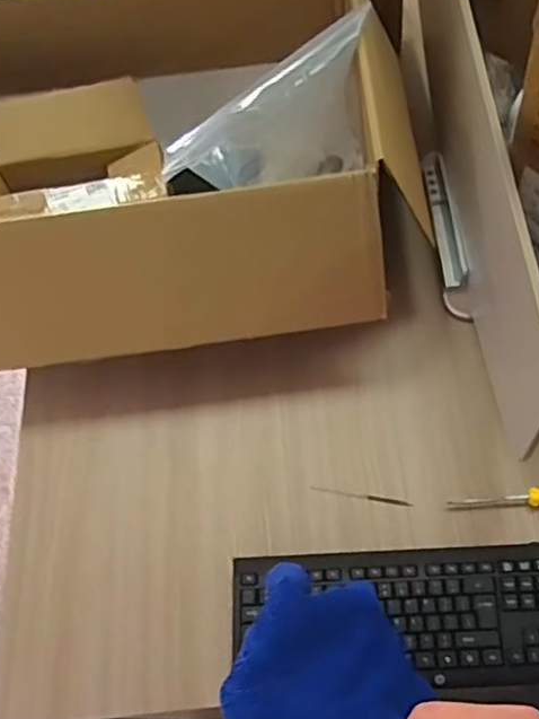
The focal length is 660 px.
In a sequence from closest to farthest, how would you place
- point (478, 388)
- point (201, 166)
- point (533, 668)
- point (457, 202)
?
1. point (533, 668)
2. point (201, 166)
3. point (478, 388)
4. point (457, 202)

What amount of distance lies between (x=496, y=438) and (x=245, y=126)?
45.9 centimetres

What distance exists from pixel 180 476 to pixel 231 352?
0.553 feet

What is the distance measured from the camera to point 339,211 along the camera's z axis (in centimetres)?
74.3

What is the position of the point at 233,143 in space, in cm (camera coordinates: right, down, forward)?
(-3.3, -22.4, 76.7)

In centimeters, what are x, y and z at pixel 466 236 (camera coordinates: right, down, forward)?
(26.1, -15.7, 87.9)

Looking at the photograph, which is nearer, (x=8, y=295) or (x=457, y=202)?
(x=8, y=295)

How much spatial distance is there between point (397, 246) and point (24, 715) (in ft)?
2.430

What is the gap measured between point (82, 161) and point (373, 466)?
0.541 m

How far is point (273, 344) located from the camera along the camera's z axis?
863 millimetres

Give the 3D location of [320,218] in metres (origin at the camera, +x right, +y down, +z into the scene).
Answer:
(0.060, -0.149, 0.756)

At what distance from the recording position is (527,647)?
638 millimetres

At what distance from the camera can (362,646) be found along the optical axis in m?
0.345

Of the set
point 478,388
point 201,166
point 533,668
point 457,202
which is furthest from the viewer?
point 457,202

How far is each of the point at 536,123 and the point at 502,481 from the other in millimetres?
394

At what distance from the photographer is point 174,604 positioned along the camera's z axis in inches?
29.37

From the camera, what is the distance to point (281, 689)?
11.86 inches

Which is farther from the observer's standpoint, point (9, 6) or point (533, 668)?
point (9, 6)

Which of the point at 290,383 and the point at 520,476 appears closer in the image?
the point at 520,476

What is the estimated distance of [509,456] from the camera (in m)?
0.779

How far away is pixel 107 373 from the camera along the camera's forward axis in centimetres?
87.2

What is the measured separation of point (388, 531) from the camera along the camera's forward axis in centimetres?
74.9

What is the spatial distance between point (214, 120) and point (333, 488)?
422mm
